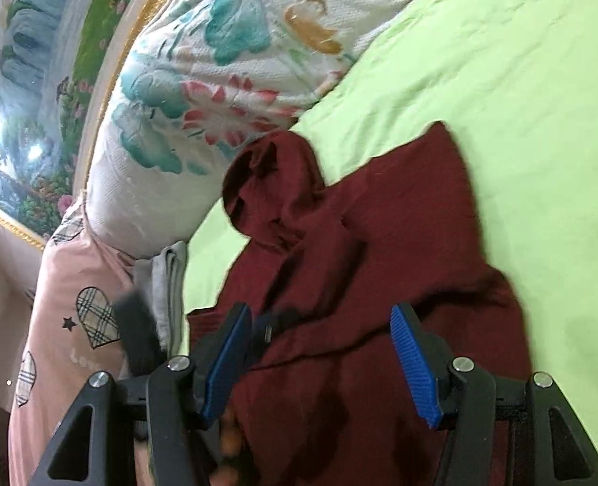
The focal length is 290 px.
Given pixel (372, 309) and pixel (373, 37), return the one closer to the camera.
Pixel (372, 309) is in front.

Which one is closer up, pixel (350, 276) or pixel (402, 6)?
Pixel (350, 276) is closer to the camera.

Would you say pixel (263, 236) or pixel (387, 208) is farther from the camera?
The farther one is pixel (263, 236).

Depth of pixel (336, 0) from the viewer (centimetres)? Round it.
38 cm or so.

